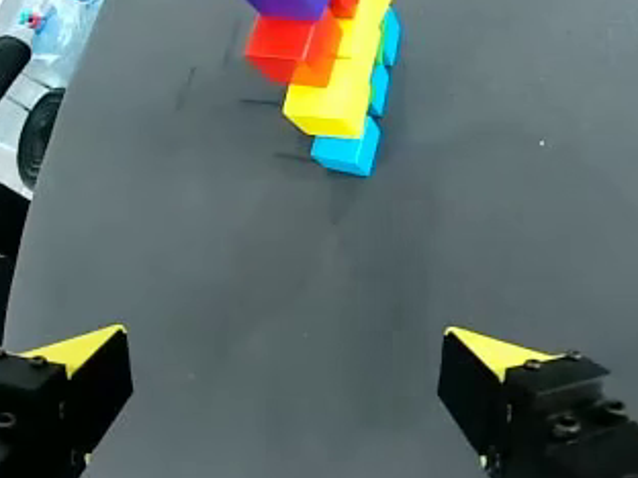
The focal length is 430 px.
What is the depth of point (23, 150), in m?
1.121
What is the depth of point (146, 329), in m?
0.313
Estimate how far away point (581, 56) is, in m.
0.219
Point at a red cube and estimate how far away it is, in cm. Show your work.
Location: (287, 50)
Opposite edges: (248, 44), (336, 48)
Size in the image = sqrt((336 - 248)^2 + (48 - 44)^2) = 88 px
Real size: about 3.8 cm
Depth = focal length * real size / size in the image = 430 * 3.8 / 88 = 18.6 cm
